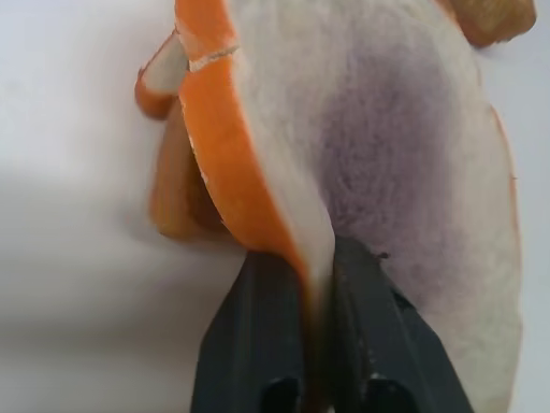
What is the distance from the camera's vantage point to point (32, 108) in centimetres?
10.9

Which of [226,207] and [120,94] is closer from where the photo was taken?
[226,207]

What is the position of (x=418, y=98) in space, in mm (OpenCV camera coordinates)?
(38, -29, 113)

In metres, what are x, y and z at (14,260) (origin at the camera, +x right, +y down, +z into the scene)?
(-0.062, 0.013, 0.099)

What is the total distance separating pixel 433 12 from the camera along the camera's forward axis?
120 millimetres

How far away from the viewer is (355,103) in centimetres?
10.3

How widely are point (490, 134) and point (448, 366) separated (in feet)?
0.320

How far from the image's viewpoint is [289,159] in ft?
0.251

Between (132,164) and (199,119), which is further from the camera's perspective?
(132,164)

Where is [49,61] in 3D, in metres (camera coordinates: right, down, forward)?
(-0.062, -0.040, 0.115)

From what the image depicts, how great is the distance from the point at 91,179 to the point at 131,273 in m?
0.027

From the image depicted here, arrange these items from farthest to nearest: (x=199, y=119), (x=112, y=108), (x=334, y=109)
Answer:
(x=112, y=108) > (x=334, y=109) > (x=199, y=119)

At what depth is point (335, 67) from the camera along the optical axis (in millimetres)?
99

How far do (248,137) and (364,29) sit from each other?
5.4 centimetres

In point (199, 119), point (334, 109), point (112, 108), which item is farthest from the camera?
point (112, 108)

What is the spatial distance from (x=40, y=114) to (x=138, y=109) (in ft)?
0.085

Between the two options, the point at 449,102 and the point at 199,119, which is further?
the point at 449,102

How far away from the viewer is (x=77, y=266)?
105mm

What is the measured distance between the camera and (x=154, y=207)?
4.51 inches

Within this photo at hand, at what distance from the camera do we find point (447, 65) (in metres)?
0.119

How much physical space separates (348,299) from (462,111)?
80 mm

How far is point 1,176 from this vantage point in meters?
0.102

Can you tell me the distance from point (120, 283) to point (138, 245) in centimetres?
1.1
